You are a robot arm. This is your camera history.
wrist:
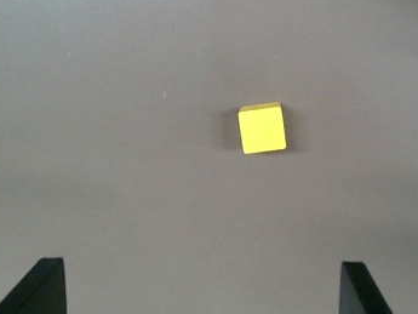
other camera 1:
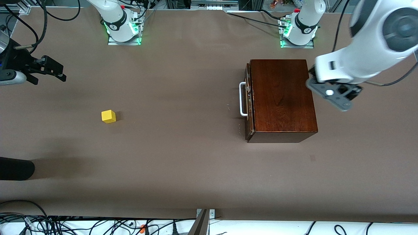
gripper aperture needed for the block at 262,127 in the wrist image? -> 5.5 centimeters.
